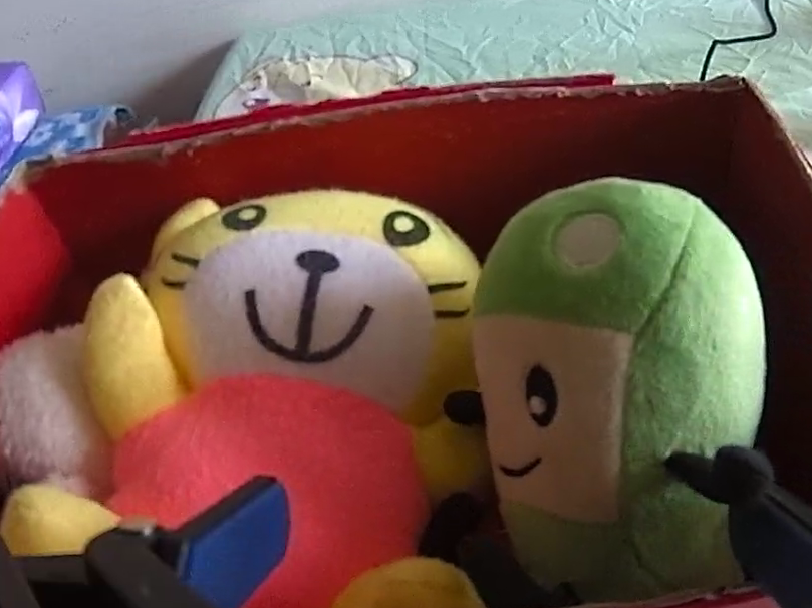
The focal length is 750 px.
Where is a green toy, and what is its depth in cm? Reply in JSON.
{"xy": [619, 337], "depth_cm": 15.6}
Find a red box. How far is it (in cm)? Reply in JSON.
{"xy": [480, 152], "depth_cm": 27.2}
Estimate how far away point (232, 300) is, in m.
0.204
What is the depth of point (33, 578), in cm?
7.9
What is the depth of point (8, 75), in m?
0.500
